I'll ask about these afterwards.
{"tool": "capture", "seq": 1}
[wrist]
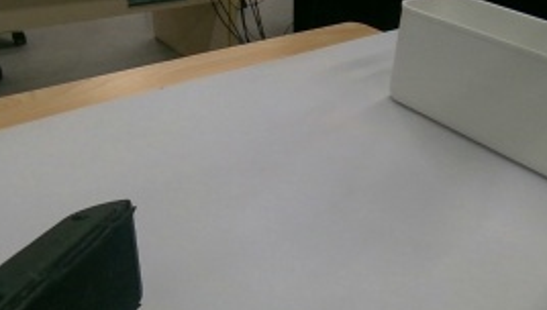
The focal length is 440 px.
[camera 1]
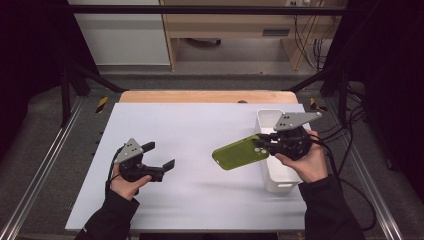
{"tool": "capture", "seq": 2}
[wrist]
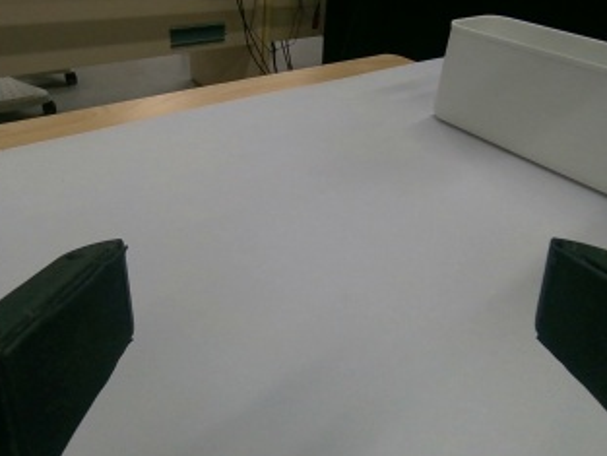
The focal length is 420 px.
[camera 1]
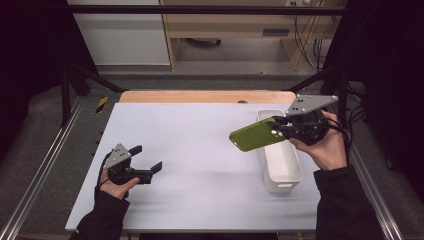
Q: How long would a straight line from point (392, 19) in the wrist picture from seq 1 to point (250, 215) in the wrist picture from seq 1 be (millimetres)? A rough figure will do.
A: Approximately 1064 millimetres
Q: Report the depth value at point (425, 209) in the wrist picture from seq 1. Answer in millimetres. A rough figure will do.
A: Approximately 310 millimetres
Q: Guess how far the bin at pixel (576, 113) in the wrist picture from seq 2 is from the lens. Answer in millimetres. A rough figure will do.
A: Approximately 347 millimetres
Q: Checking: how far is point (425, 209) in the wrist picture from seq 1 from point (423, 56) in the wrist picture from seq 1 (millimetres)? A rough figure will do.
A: Approximately 155 millimetres
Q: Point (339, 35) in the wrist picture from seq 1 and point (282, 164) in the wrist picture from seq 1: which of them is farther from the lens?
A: Point (339, 35) in the wrist picture from seq 1
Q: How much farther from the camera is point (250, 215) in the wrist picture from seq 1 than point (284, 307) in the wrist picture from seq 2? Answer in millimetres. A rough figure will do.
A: 66 millimetres
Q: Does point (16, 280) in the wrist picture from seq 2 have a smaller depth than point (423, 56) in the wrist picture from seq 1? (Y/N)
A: Y
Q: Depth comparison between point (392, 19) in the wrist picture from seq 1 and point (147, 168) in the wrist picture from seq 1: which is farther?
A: Point (392, 19) in the wrist picture from seq 1
